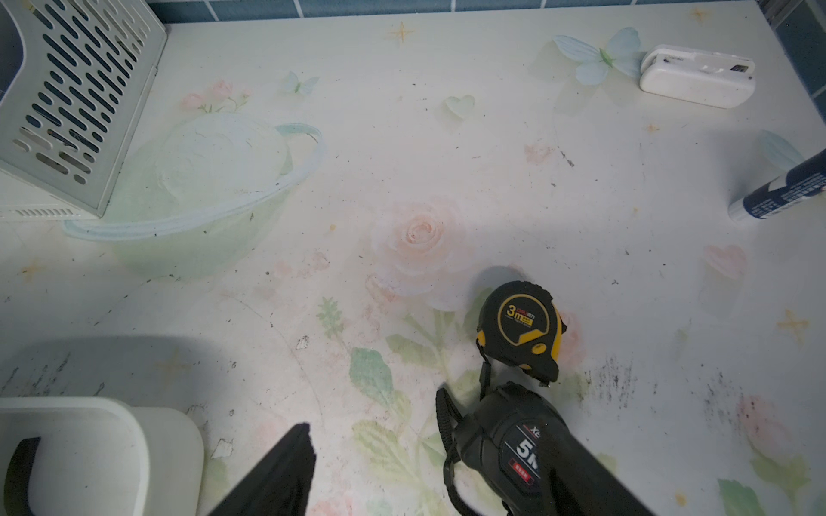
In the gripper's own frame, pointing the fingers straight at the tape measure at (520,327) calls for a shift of 3.0 inches right and 1.9 inches down.
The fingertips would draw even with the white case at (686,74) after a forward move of 12.0 inches.
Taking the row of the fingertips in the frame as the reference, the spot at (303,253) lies above it.
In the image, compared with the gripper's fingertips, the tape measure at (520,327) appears higher.
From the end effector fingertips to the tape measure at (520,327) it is 5.9 inches.
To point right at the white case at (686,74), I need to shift 11.2 inches right and 4.9 inches up.
